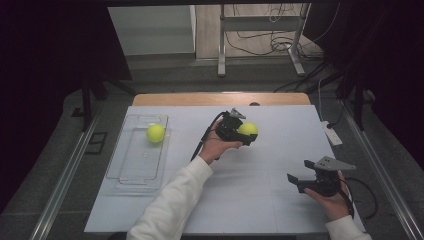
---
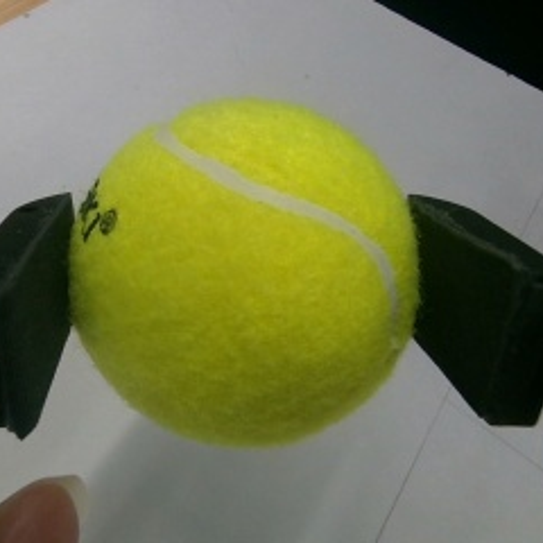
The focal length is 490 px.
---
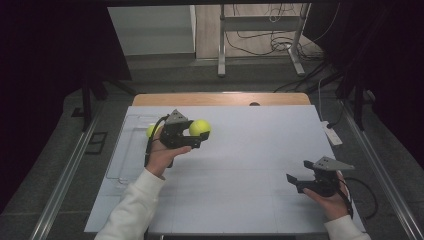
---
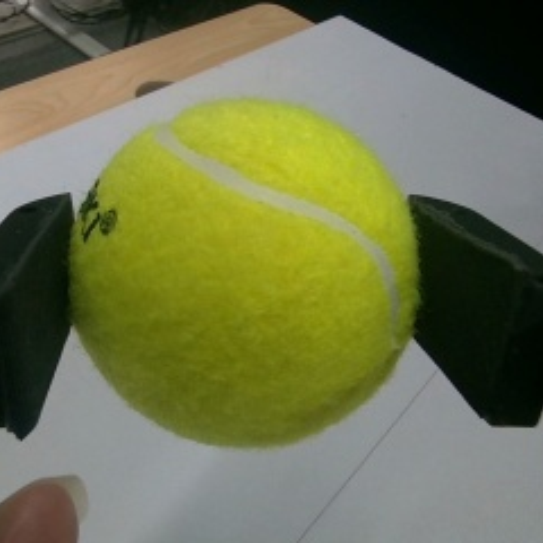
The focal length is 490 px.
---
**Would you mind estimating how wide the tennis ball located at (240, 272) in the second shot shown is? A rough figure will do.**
Probably around 0.07 m.

